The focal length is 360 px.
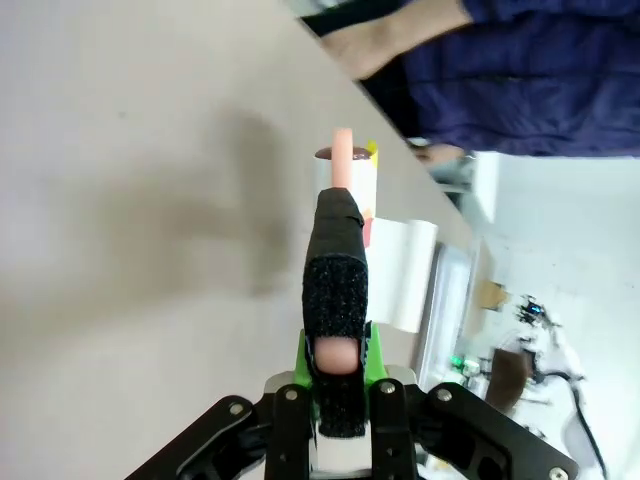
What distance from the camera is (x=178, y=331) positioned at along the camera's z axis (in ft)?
0.72

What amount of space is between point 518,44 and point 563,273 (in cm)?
334.0

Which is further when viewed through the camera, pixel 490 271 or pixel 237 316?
pixel 490 271

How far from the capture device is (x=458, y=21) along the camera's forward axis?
0.41 m

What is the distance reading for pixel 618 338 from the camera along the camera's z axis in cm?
257.2

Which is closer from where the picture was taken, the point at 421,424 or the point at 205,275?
the point at 421,424

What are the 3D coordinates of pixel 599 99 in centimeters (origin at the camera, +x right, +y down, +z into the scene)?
(39.8, -23.3, 38.3)

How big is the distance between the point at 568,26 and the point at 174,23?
1.636 ft

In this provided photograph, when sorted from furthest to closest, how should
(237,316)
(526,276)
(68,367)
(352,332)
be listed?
(526,276), (237,316), (68,367), (352,332)

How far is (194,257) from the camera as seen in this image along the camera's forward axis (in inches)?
8.83

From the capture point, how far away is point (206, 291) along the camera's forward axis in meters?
0.24

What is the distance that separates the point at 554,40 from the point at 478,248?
6.049ft

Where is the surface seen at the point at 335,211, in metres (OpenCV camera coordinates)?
(0.003, -0.019, 0.143)

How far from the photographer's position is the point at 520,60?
1.383ft

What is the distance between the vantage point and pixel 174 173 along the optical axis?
0.661 ft

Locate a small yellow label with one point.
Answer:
[370,150]

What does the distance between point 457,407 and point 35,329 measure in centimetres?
18.9

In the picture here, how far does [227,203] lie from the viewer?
9.52 inches
